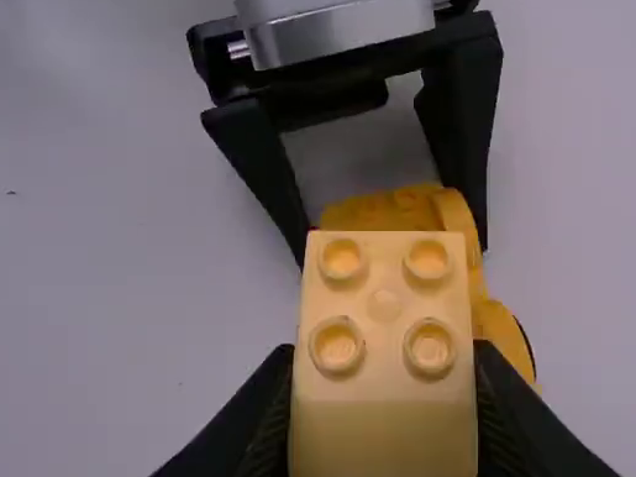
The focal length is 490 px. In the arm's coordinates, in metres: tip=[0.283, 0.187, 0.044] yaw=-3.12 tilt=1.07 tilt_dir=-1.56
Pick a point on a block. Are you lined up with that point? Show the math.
Block: at (382, 402)
Going straight down, the gripper lands at: (389, 370)
Offset right in the picture ≈ -0.001 m
Offset up in the picture ≈ -0.007 m
Picture right, in the arm's axes = (cos(yaw), sin(yaw)) = (cos(-3.12), sin(-3.12)) = (-1.000, -0.022)
Picture up, in the arm's axes = (-sin(yaw), cos(yaw)) = (0.022, -1.000)
Move = offset right · picture right + offset up · picture up = -0.001 · (-1.000, -0.022) + (-0.007) · (0.022, -1.000) = (0.001, 0.007) m
Goal = tip + move = (0.283, 0.187) + (0.001, 0.007) = (0.284, 0.194) m
Length of the move = √(0.001² + 0.007²) = 0.007 m
Lined up (within 0.02 m)? 0.007 < 0.02, so yes
